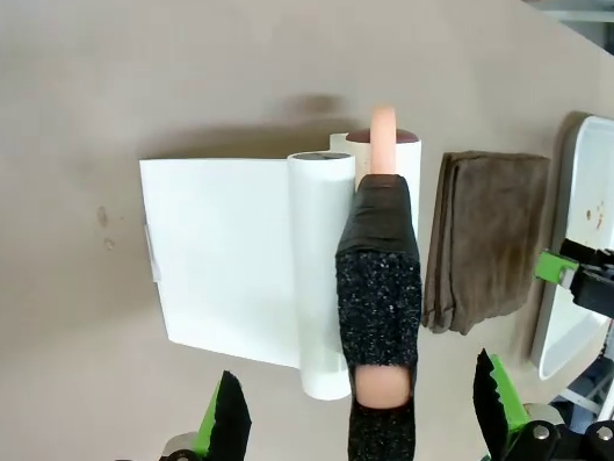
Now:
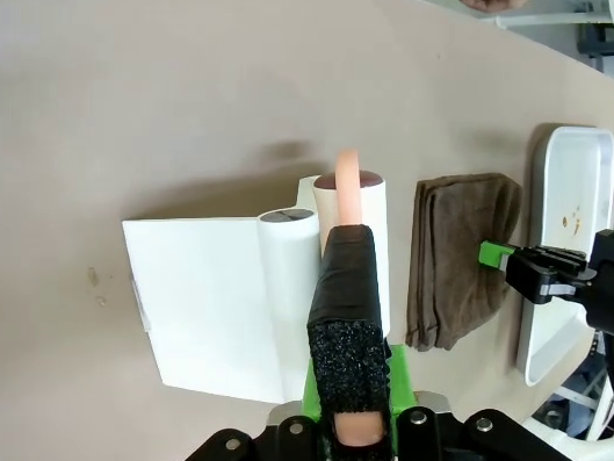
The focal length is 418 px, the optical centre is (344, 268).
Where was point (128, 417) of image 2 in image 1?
[127, 374]
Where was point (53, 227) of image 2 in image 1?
[65, 161]
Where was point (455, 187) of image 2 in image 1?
[480, 161]
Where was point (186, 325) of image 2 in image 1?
[198, 276]
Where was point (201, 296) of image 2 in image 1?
[217, 243]
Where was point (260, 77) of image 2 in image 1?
[295, 26]
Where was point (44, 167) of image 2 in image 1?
[61, 98]
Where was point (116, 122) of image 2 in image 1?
[142, 57]
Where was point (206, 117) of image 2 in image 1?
[236, 61]
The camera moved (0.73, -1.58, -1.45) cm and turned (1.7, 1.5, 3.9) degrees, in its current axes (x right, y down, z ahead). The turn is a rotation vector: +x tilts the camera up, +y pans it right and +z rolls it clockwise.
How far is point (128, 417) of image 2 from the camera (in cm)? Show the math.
Match in image 1: (127, 374)
Lens distortion: too large to triangulate
Depth ≈ 22.5 cm
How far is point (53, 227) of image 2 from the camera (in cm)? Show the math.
Match in image 1: (65, 161)
Lens distortion: too large to triangulate
Depth ≈ 17.6 cm
